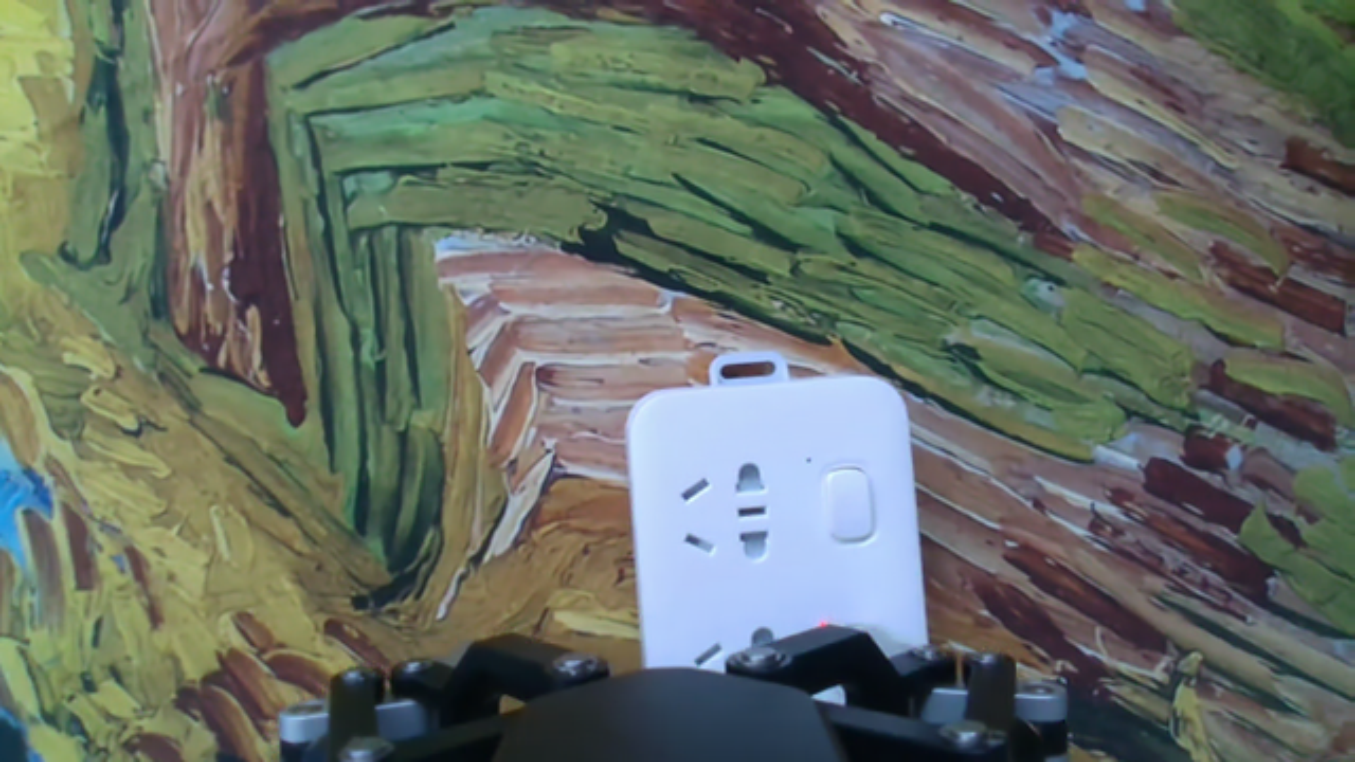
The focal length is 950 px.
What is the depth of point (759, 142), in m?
0.270
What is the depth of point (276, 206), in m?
0.259
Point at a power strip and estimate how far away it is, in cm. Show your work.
Position in the image: (773, 500)
Edge pixels: (634, 519), (912, 497)
Size in the image = sqrt((912 - 634)^2 + (519 - 497)^2) = 279 px
True size ≈ 7.1 cm
Distance = focal length * true size / size in the image = 950 * 7.1 / 279 = 24.2 cm
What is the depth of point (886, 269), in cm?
27.4
